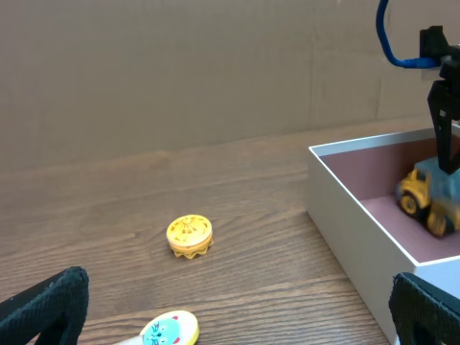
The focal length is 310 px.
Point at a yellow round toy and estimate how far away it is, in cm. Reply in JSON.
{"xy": [190, 230], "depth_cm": 34.8}
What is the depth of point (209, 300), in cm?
29.3
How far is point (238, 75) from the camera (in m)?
0.556
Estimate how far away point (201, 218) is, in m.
0.362
